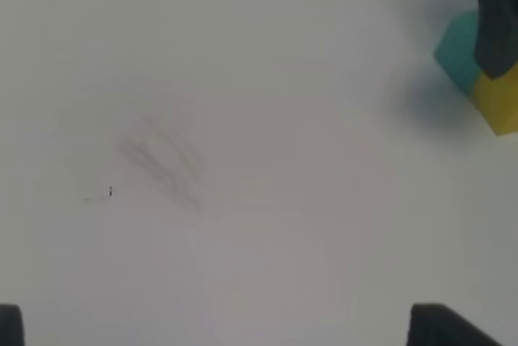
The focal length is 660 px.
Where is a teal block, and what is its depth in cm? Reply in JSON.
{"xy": [453, 53], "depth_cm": 48.2}
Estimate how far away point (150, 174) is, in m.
0.416
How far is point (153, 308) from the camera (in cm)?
36.6
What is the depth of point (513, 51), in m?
0.360
